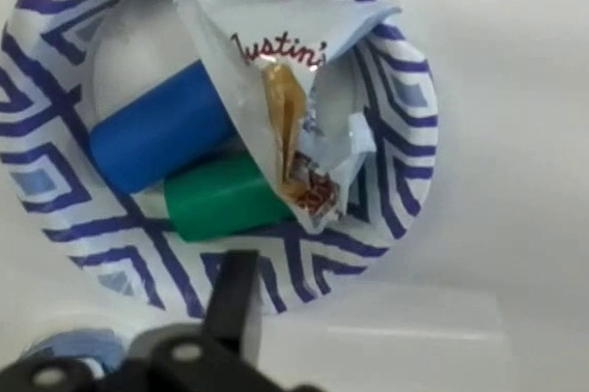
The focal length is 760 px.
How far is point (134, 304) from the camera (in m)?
0.335
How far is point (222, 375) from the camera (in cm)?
10.9
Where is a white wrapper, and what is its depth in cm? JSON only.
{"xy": [269, 25], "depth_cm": 22.5}
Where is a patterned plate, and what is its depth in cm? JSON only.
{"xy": [108, 227], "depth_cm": 28.5}
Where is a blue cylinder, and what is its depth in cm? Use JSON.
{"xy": [172, 123], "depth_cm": 26.3}
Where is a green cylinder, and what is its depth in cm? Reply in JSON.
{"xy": [223, 201], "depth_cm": 28.1}
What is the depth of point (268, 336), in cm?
34.8
